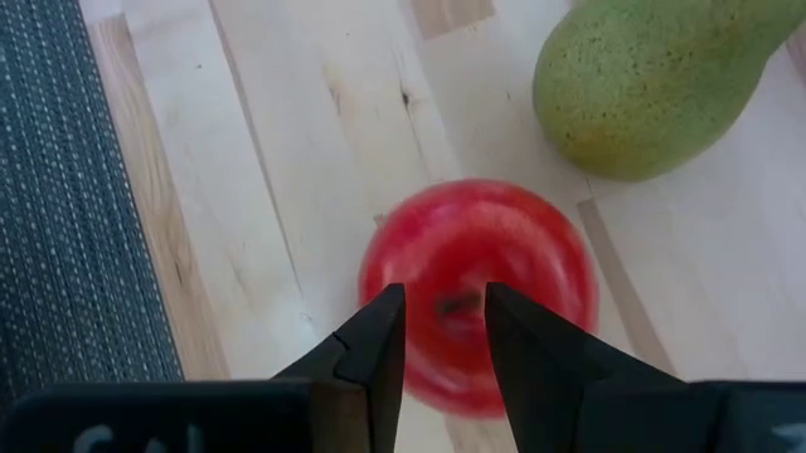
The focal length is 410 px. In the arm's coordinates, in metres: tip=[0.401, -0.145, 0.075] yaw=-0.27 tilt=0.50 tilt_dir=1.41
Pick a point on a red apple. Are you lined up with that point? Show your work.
Red apple: pixel (474, 233)
Where the gripper would land: (442, 300)
Gap right in the picture ≈ 0.010 m
Gap up in the picture ≈ 0.020 m
Picture right, in the arm's axes = (cos(yaw), sin(yaw)) = (cos(-0.27), sin(-0.27)) = (0.964, -0.267)
Picture up, in the arm's axes = (-sin(yaw), cos(yaw)) = (0.267, 0.964)
Move = gap right × picture right + gap up × picture up = 0.010 × (0.964, -0.267) + 0.020 × (0.267, 0.964) = (0.015, 0.017) m
Target = tip + move = (0.401, -0.145) + (0.015, 0.017) = (0.416, -0.128) m
Length of the move = √(0.015² + 0.017²) = 0.023 m
Lined up (within 0.02 m)? 0.023 ≥ 0.02, so no
